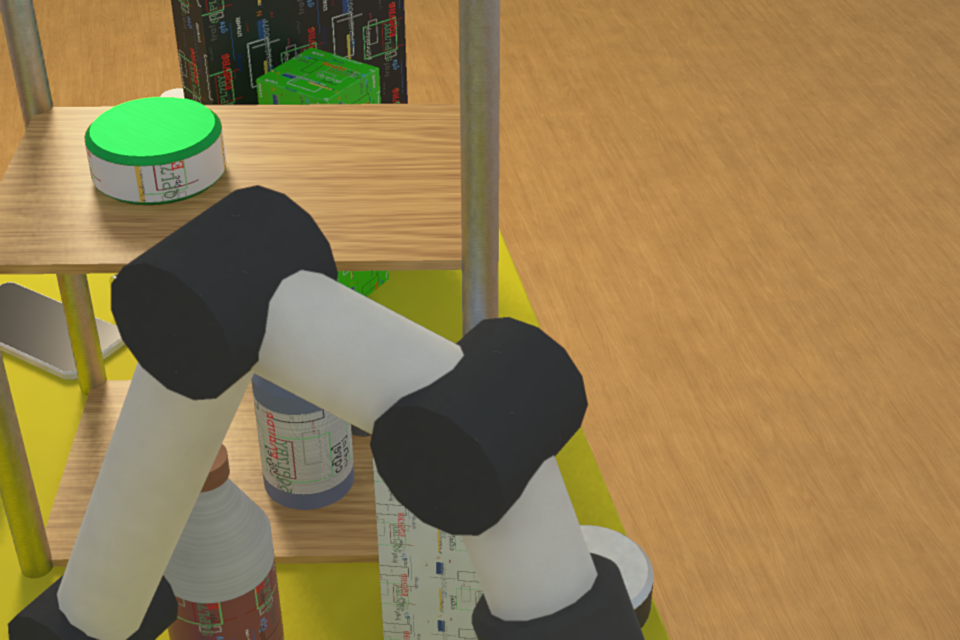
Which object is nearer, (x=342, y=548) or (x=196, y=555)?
(x=196, y=555)

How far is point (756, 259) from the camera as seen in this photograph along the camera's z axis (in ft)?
8.235

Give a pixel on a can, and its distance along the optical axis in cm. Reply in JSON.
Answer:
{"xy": [155, 150], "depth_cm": 88.0}

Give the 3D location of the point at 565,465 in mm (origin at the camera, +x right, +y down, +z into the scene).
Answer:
(63, 108, 1070)

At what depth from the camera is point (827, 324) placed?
2356 mm

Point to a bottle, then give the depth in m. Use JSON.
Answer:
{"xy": [225, 566], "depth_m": 0.794}

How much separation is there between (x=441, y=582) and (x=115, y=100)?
2324 millimetres

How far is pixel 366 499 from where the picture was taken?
3.382 feet

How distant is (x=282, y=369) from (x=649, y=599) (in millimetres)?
485

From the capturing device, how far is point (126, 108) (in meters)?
0.923

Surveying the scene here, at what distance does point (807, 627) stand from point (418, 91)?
5.150 feet

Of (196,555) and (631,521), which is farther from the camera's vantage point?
(631,521)

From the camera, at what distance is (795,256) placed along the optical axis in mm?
2517

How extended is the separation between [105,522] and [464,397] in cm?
20.5

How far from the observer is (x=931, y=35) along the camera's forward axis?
323.7 centimetres

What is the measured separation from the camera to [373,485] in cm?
104.3

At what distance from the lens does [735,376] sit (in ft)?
7.370

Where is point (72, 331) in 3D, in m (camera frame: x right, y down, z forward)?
(-0.310, 0.009, 1.101)
